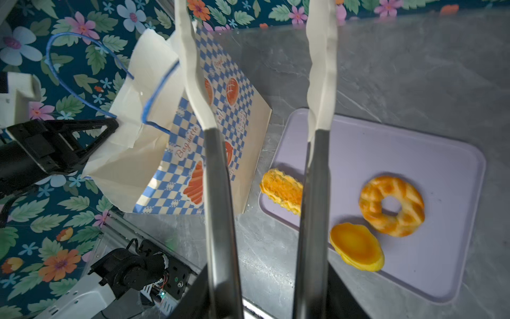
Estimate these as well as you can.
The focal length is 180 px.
Reading the photo row by row from the top, which of the tart located at 356,246 or the braided loaf located at 281,193 would you reach first? Answer in JSON.
=> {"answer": "the braided loaf"}
Sweeping a ruler's edge top-to-bottom across the picture, which object does it meet first, the braided loaf located at 281,193 or the tart located at 356,246? Answer in JSON.
=> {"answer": "the braided loaf"}
Is the strip of image to the left of the tart located at 356,246 wider than the strip to its right? Answer in JSON.
=> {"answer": "yes"}
